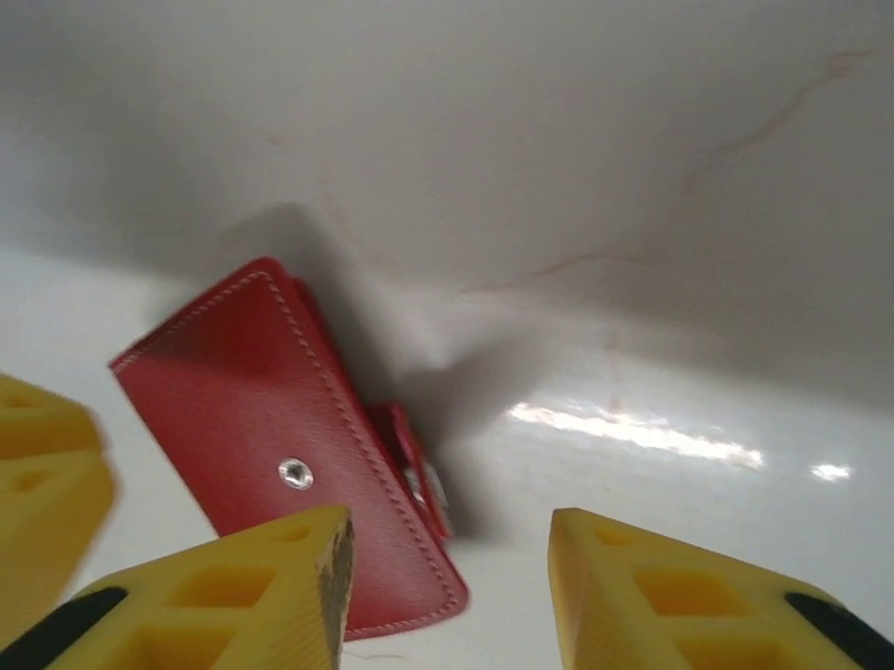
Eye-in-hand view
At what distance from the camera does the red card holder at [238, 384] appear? It's roughly 144 millimeters from the lens.
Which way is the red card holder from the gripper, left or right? Easy: left.
